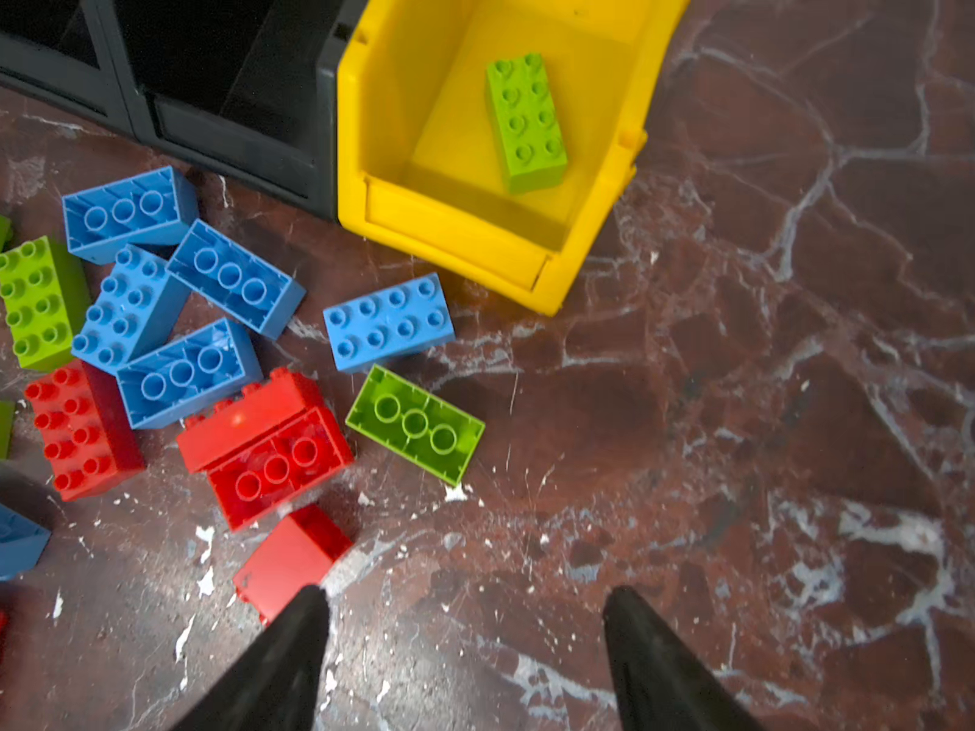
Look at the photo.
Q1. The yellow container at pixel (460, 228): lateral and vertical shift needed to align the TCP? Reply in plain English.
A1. 0.1 inches to the left and 2.2 inches up.

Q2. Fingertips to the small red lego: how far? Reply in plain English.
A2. It measures 5.2 inches.

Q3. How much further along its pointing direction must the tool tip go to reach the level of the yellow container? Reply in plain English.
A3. 5.6 inches or so.

